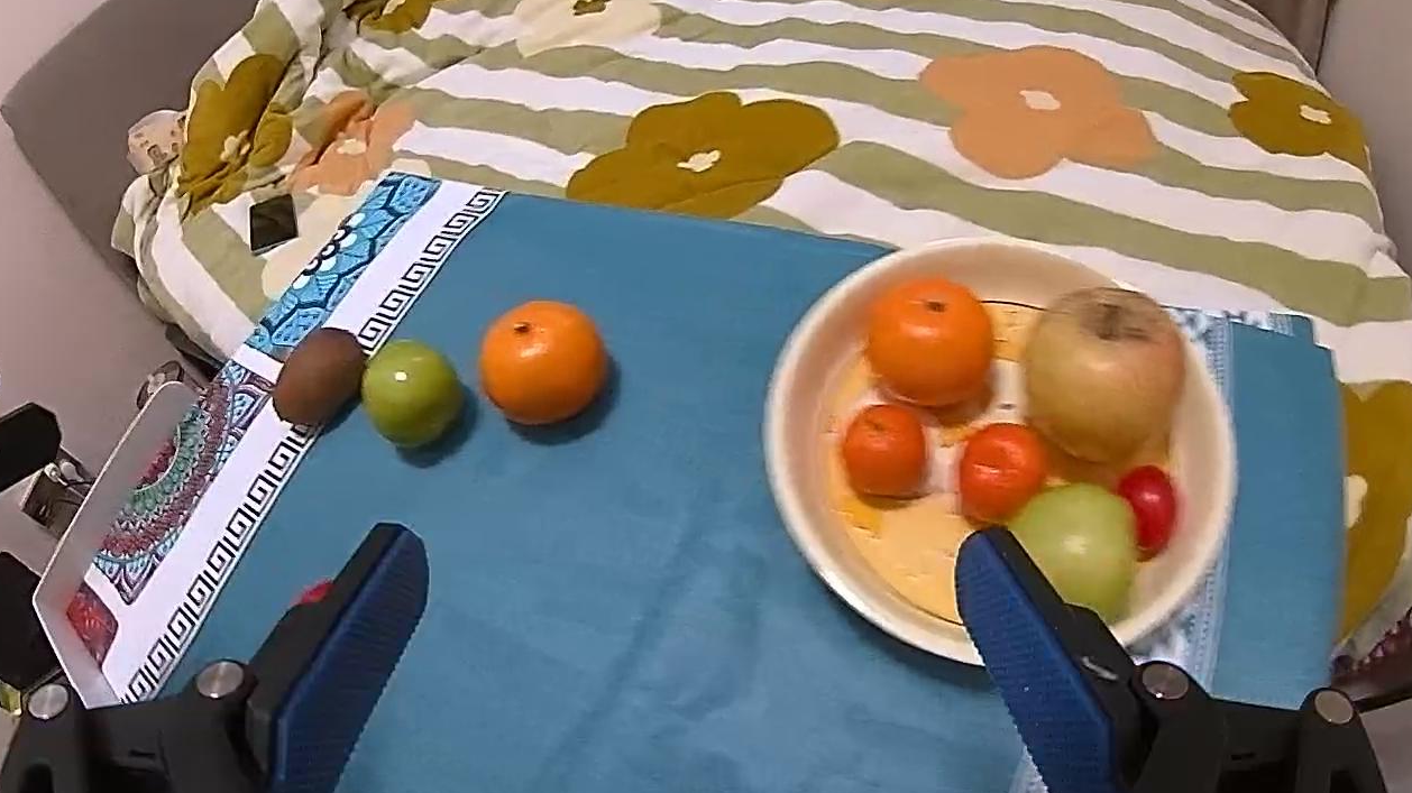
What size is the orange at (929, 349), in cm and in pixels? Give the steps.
Actual size ≈ 5.3 cm
Edges: (929, 278), (929, 406)
Apparent size = 406 - 278 = 128 px
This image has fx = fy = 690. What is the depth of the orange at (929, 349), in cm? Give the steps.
Depth = focal length * actual size / apparent size = 690 * 5.3 / 128 = 28.6 cm
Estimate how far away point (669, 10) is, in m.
0.98
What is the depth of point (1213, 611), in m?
0.20
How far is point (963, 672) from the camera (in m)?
0.22
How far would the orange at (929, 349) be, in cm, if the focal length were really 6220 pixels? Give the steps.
Depth = focal length * actual size / apparent size = 6220 * 5.3 / 128 = 257.5 cm
